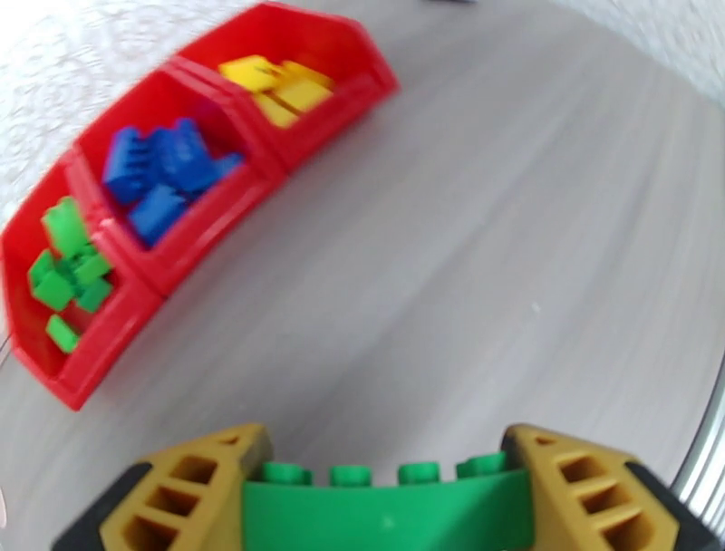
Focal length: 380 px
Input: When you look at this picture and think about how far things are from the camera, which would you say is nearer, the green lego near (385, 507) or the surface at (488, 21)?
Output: The green lego near (385, 507).
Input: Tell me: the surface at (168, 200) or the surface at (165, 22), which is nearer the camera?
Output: The surface at (168, 200).
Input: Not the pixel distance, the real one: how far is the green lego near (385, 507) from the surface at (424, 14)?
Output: 19.7 in.
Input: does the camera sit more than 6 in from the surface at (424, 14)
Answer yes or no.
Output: Yes.
